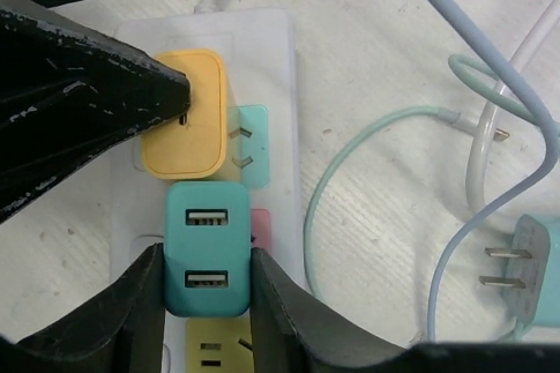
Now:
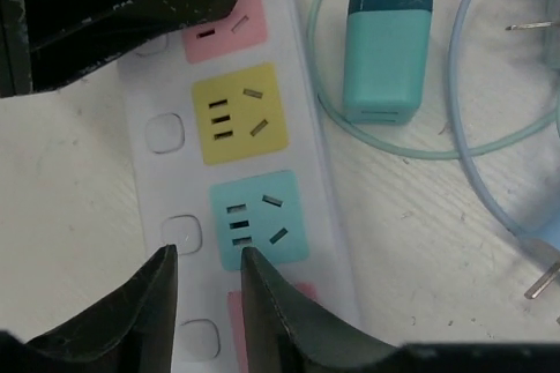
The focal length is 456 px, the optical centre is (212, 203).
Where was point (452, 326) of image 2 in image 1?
out of view
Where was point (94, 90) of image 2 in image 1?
[81, 244]
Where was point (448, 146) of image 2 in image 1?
hidden
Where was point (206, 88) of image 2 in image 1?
hidden
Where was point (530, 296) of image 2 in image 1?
out of view
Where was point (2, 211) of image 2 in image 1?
out of view
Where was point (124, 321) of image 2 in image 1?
on the gripper
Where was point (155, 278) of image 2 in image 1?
on the gripper
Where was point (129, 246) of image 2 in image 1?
out of view
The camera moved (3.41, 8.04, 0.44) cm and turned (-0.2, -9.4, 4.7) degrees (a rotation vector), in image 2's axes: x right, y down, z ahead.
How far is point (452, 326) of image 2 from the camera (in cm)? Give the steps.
Match in image 1: out of view, so can't triangulate
Depth by eye ≈ 17.7 cm
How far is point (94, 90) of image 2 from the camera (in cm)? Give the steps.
Match in image 1: (81, 244)
Lens distortion: small
Without the rotation = (81, 244) rotated by (0.2, 9.4, -4.7) degrees = (163, 248)
Disparity in y = 248 - 90 = 158 px
Pixels from centre = 248 - 203 = 45 px
Depth = (focal length × move down - pixels from centre × move ahead) / disparity = (456 × 8.04 - 45 × 0.44) / 158 = (3666.24 - 19.8) / 158 = 3646.44 / 158 = 23.1 cm
